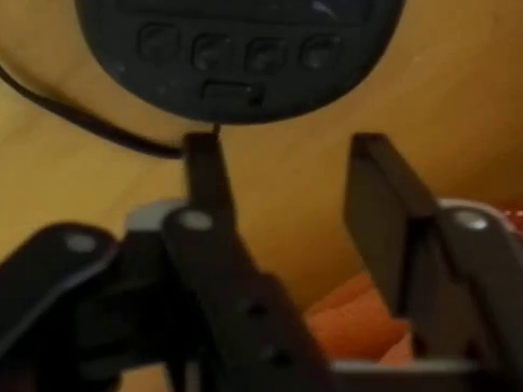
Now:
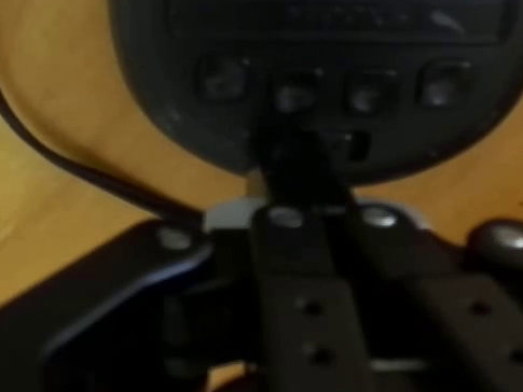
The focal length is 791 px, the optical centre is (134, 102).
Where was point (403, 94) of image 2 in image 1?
[289, 58]
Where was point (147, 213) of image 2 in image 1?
[100, 140]
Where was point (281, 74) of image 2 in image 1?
[201, 41]
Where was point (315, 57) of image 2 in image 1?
[226, 32]
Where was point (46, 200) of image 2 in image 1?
[19, 127]
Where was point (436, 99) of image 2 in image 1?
[314, 63]
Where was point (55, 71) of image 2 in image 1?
[27, 26]
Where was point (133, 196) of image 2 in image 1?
[89, 125]
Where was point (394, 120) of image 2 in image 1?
[283, 79]
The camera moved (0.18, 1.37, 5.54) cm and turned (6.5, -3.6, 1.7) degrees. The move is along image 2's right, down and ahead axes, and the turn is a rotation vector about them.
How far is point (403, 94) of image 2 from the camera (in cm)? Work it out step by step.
Match in image 1: (289, 58)
Lens distortion: small
Without the rotation = (289, 58) rotated by (-6.5, 3.6, -1.7) degrees = (341, 142)
Shift in x = 341 − 403 = -62 px
Pixels from centre = 341 − 134 = 207 px
Depth = (focal length × move right − pixels from centre × move ahead) ÷ shift = (791 × 0.18 − 207 × 5.54) ÷ (-62) = (142.38 − 1146.78) ÷ (-62) = -1004.4 ÷ (-62) = 16.2 cm
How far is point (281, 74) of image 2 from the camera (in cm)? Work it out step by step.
Match in image 1: (201, 41)
Lens distortion: small
Without the rotation = (201, 41) rotated by (-6.5, 3.6, -1.7) degrees = (251, 128)
Shift in y = 128 − 74 = 54 px
Pixels from centre = 128 − 102 = 26 px
Depth = (focal length × move down − pixels from centre × move ahead) ÷ shift = (791 × 1.37 − 26 × 5.54) ÷ 54 = (1083.67 − 144.04) ÷ 54 = 939.63 ÷ 54 = 17.4 cm
